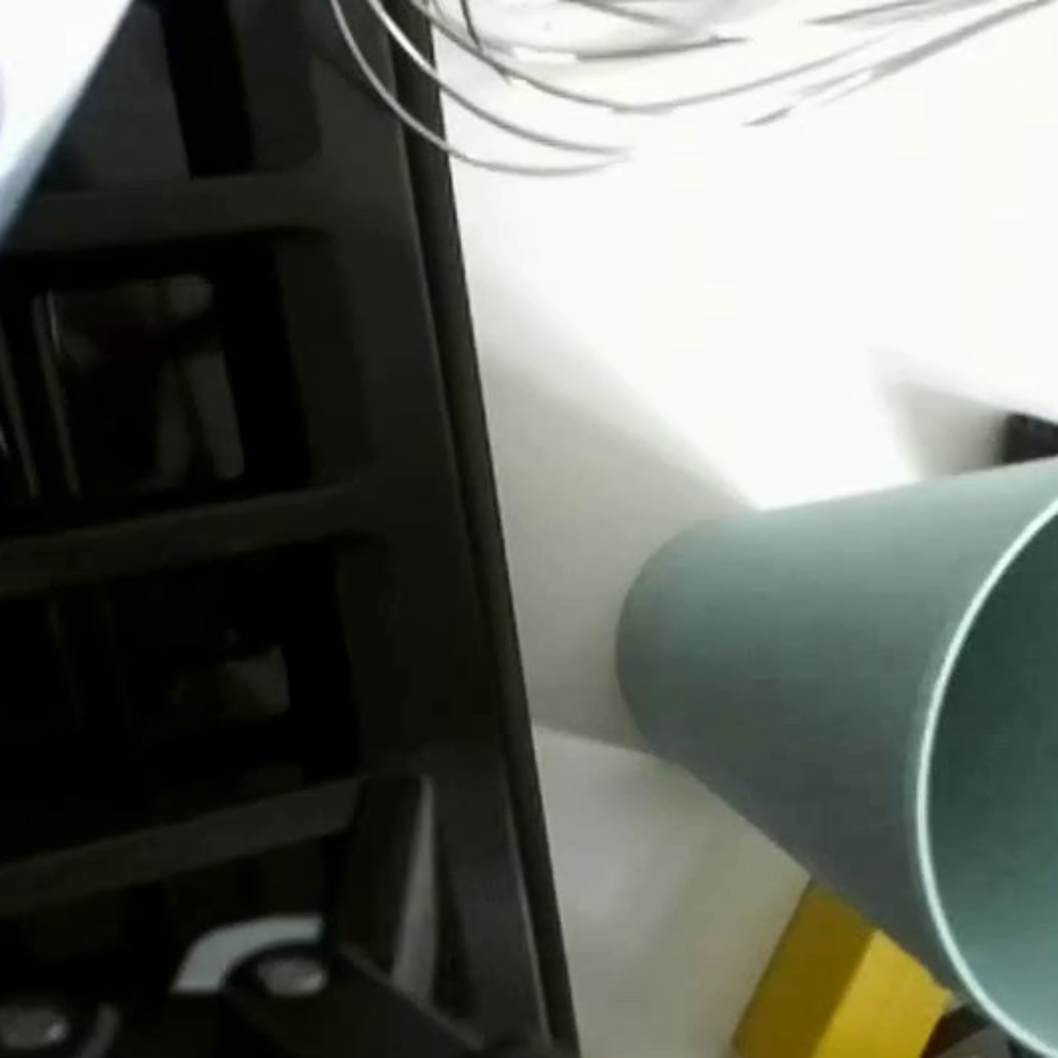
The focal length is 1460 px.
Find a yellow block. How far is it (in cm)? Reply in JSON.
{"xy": [851, 1003], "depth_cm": 31.2}
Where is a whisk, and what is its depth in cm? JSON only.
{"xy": [619, 38], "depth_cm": 29.0}
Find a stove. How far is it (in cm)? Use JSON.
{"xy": [158, 627], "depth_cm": 27.3}
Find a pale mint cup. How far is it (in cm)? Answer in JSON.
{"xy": [1029, 727], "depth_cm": 25.8}
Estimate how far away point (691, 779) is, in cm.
32.1
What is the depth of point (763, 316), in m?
0.310
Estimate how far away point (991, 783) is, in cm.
26.2
